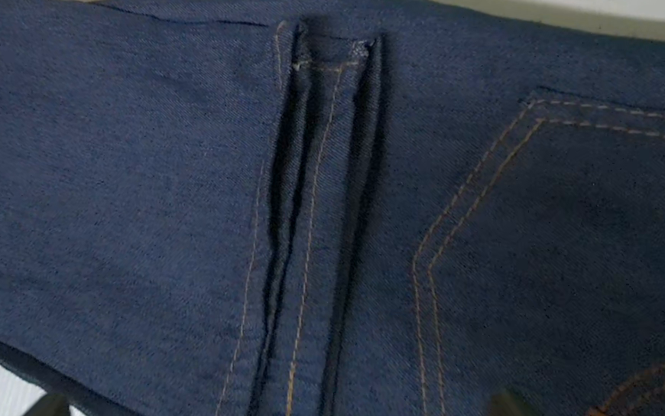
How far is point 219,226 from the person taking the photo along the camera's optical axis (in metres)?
0.232

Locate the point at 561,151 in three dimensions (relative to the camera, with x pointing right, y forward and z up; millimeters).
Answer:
(80, 192, 20)

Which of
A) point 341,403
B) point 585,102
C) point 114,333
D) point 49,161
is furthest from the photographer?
point 49,161

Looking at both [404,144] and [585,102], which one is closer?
[585,102]

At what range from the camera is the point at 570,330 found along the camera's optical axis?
19.2 centimetres

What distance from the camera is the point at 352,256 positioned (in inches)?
8.43

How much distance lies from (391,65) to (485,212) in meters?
0.065

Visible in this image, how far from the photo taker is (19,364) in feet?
0.822

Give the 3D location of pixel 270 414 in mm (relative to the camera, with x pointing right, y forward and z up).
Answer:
(-26, 216, -75)

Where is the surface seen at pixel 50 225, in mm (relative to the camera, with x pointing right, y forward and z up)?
(-151, 263, -9)

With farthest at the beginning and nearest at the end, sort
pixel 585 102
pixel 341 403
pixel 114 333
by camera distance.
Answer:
pixel 114 333 > pixel 341 403 > pixel 585 102

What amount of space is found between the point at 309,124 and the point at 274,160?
0.021 meters

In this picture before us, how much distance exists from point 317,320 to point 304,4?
5.02 inches

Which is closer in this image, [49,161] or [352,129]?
[352,129]

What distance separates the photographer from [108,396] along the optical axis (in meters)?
0.235

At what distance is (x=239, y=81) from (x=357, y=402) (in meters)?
0.136

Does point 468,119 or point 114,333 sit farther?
point 114,333

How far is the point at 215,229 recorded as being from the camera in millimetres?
232

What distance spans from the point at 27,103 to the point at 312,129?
7.14 inches

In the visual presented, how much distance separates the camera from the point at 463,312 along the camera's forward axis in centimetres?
20.1

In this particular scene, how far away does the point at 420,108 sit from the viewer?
210mm

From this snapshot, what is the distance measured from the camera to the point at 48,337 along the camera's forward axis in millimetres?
250

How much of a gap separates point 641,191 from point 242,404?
162mm
